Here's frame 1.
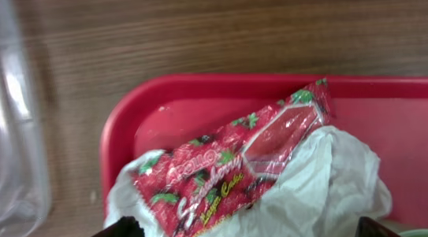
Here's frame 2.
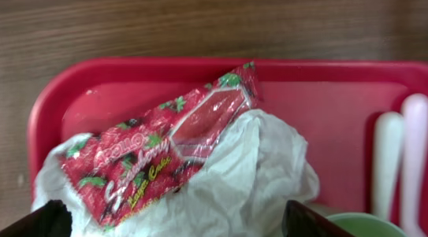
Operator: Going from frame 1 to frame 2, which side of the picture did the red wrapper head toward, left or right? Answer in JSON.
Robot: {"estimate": "left"}
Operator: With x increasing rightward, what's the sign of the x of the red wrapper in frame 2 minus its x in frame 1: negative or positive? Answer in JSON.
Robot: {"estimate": "negative"}
